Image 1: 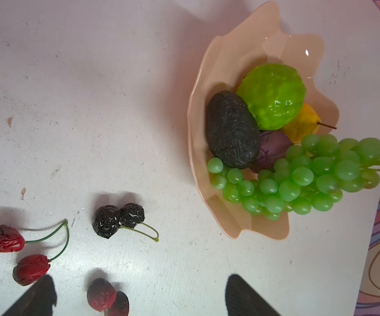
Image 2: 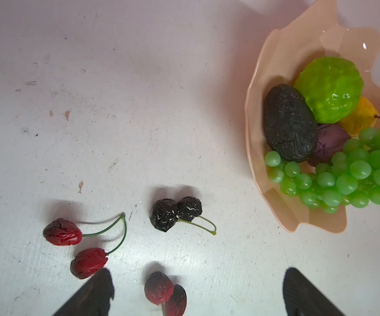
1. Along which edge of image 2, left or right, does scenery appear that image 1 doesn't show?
left
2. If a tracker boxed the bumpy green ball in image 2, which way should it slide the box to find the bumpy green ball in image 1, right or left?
left
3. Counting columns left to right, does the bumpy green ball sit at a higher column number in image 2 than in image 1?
yes
